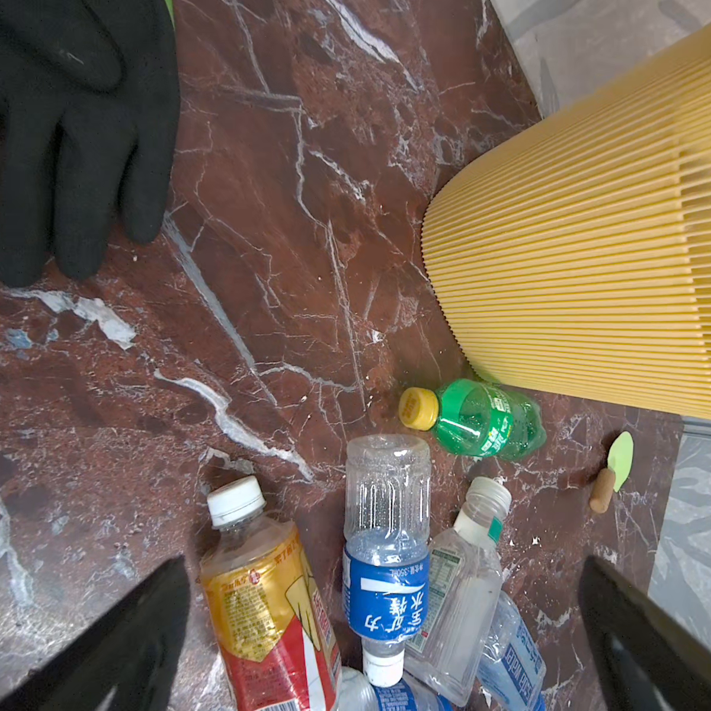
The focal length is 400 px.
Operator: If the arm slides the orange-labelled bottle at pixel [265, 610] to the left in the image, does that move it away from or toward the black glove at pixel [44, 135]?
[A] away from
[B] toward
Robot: B
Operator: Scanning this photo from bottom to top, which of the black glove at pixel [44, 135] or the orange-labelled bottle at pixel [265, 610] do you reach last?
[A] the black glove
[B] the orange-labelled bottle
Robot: A
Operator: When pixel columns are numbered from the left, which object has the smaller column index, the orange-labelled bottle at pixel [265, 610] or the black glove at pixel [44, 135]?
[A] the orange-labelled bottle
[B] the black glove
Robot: B
